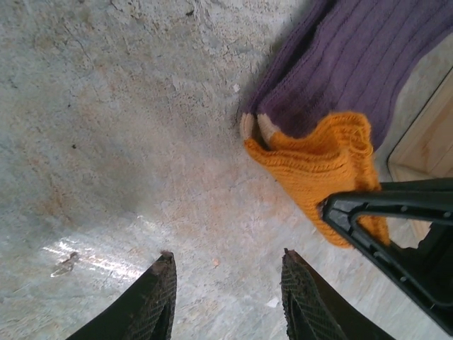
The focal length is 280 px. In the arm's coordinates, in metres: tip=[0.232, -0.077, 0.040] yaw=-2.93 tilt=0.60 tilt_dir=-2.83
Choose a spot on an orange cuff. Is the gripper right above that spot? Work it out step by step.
Orange cuff: pixel (322, 170)
Going straight down, the gripper lands at: (185, 220)
Error right in the image: about 0.043 m
Error up in the image: about 0.025 m
Image right, in the arm's axes = (cos(yaw), sin(yaw)) = (cos(-2.93), sin(-2.93)) = (-0.978, -0.210)
Image up, in the arm's axes = (-sin(yaw), cos(yaw)) = (0.210, -0.978)
Move = error right * image right + error up * image up = 0.043 * (-0.978, -0.210) + 0.025 * (0.210, -0.978) = (-0.037, -0.033) m
Goal = tip + move = (0.232, -0.077) + (-0.037, -0.033) = (0.195, -0.110) m
Length of the move = sqrt((-0.037)^2 + (-0.033)^2) = 0.050 m
Lined up (within 0.02 m)? 0.050 >= 0.02, so no
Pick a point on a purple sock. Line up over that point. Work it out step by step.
Purple sock: pixel (361, 64)
Going straight down, the gripper lands at: (185, 220)
Error right in the image: about 0.107 m
Error up in the image: about 0.060 m
Image right, in the arm's axes = (cos(yaw), sin(yaw)) = (cos(-2.93), sin(-2.93)) = (-0.978, -0.210)
Image up, in the arm's axes = (-sin(yaw), cos(yaw)) = (0.210, -0.978)
Move = error right * image right + error up * image up = 0.107 * (-0.978, -0.210) + 0.060 * (0.210, -0.978) = (-0.092, -0.081) m
Goal = tip + move = (0.232, -0.077) + (-0.092, -0.081) = (0.140, -0.158) m
Length of the move = sqrt((-0.092)^2 + (-0.081)^2) = 0.123 m
Lined up to begin with (within 0.02 m)? 0.123 >= 0.02, so no
